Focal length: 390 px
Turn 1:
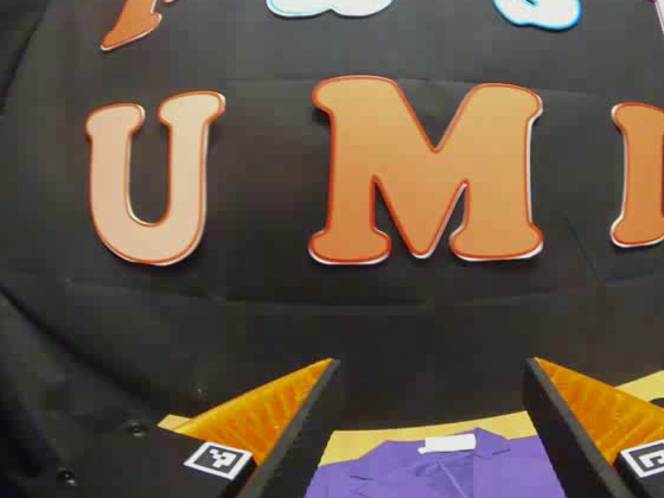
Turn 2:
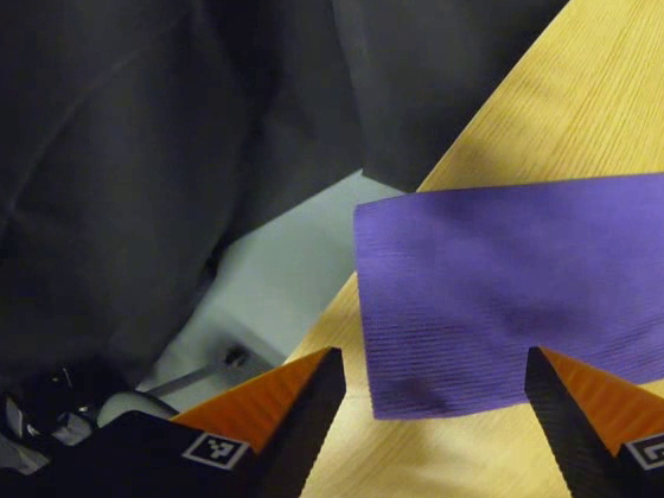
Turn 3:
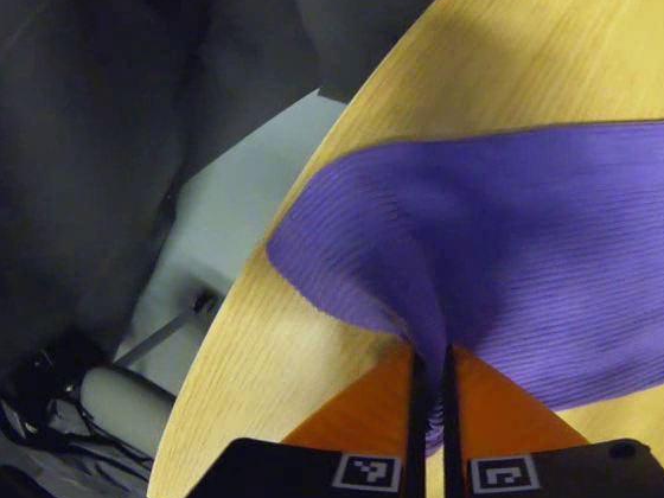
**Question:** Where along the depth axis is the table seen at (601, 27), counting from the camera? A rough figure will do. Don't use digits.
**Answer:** one hundred twenty-two millimetres

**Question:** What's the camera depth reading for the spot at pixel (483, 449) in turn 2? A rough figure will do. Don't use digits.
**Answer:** one hundred seventy millimetres

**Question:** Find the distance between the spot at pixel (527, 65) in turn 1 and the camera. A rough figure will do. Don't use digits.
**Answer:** five hundred sixty-nine millimetres

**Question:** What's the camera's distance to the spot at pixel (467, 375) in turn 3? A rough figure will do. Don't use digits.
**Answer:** one hundred sixteen millimetres

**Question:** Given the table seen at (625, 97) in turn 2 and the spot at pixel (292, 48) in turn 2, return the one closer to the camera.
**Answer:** the table seen at (625, 97) in turn 2

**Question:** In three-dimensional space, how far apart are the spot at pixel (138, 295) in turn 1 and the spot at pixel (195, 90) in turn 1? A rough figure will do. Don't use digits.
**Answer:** four hundred eighty-three millimetres

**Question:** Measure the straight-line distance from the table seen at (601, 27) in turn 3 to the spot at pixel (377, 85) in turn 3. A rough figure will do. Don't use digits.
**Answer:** one hundred twenty-four millimetres

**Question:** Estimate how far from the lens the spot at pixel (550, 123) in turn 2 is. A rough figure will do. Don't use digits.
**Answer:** two hundred three millimetres

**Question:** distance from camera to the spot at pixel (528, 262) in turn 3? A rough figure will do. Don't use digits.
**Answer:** one hundred forty millimetres

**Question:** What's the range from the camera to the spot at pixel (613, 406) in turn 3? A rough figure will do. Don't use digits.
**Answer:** one hundred forty-five millimetres

